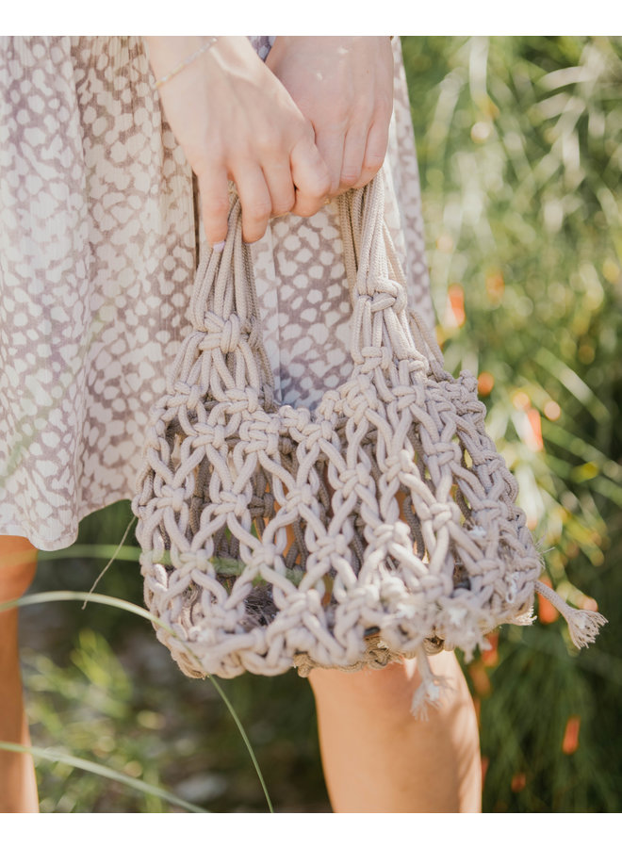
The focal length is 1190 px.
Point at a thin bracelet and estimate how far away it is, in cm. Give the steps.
Pixel: (187, 61)
Edges: (155, 86), (218, 37)
Size in pixels = √((218 − 155)² + (86 − 37)²) = 80 px
Real size ≈ 5.4 cm
Depth = focal length × real size ÷ size in pixels = 1190 × 5.4 ÷ 80 = 80.3 cm
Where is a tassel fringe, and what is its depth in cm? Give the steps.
Pixel: (428, 688)
Edges: (423, 720), (424, 650)
Size in pixels = √((424 − 423)² + (720 − 650)²) = 70 px
Real size ≈ 4.5 cm
Depth = focal length × real size ÷ size in pixels = 1190 × 4.5 ÷ 70 = 76.5 cm
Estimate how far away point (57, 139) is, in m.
0.86
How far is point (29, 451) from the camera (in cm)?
88.6
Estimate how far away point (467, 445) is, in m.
0.83
